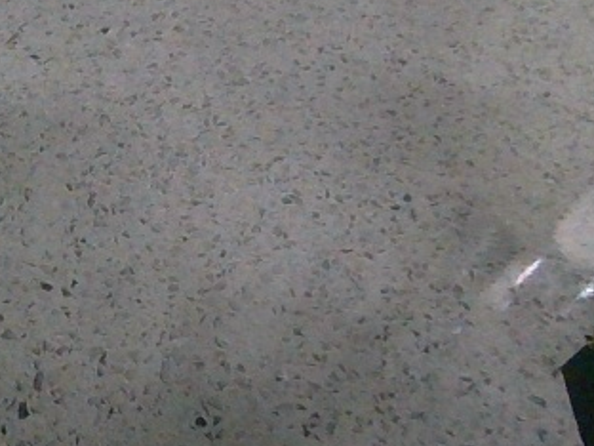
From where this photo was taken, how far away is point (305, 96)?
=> roughly 9.9 in
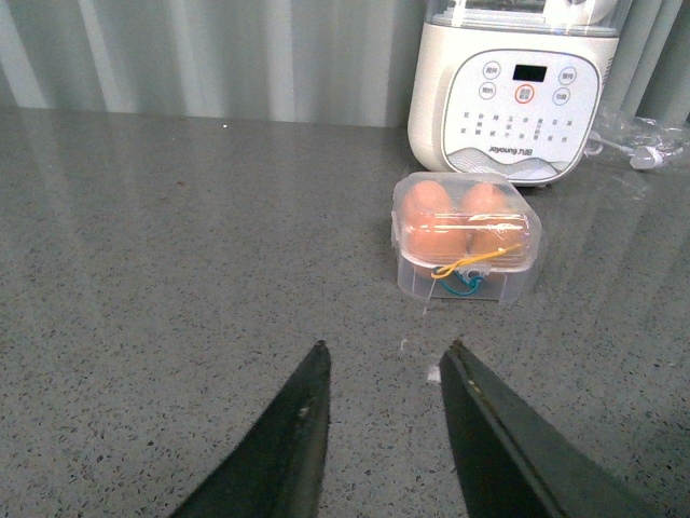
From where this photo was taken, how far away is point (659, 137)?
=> roughly 23.0 in
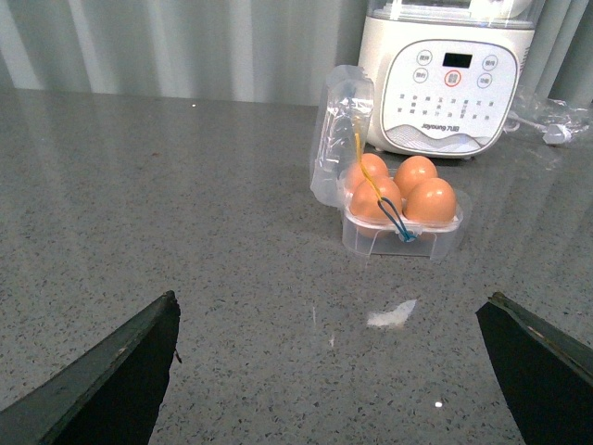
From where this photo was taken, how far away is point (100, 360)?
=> roughly 2.8 in
